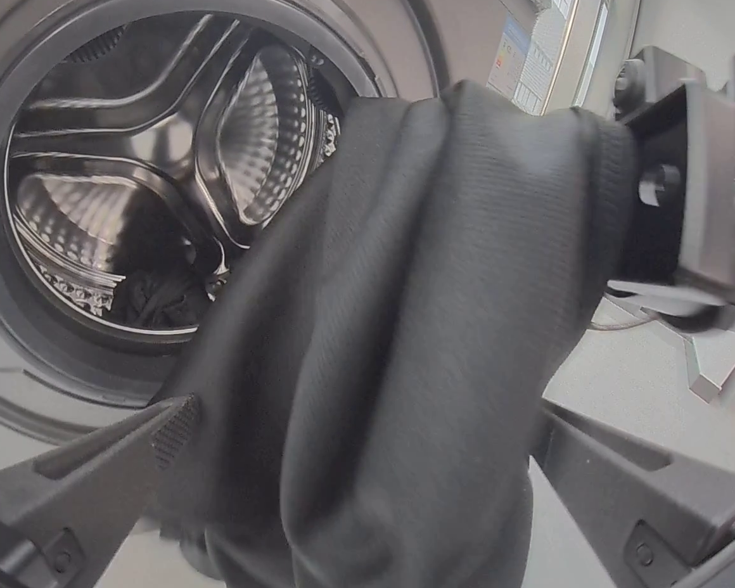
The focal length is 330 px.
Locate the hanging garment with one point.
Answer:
[398, 356]

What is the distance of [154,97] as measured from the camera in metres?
0.318

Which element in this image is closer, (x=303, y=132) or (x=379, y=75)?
(x=379, y=75)

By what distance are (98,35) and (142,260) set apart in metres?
0.409

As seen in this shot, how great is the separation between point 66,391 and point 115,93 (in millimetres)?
348

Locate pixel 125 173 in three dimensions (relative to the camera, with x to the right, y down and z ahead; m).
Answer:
(-0.333, -0.154, 0.360)

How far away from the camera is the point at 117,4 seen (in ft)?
0.295

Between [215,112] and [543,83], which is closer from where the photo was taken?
[215,112]

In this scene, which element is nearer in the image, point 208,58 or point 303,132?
point 208,58

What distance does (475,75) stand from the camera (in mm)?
255

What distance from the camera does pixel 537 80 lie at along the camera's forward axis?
1432mm

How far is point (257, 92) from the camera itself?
424mm

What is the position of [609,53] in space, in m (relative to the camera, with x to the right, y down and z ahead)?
(1.566, -1.408, 1.432)

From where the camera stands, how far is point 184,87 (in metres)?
0.333

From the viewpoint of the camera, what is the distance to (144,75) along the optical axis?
0.297 meters

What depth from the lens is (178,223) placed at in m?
0.443

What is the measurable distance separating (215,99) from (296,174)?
200 mm

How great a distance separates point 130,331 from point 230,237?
27.9 centimetres
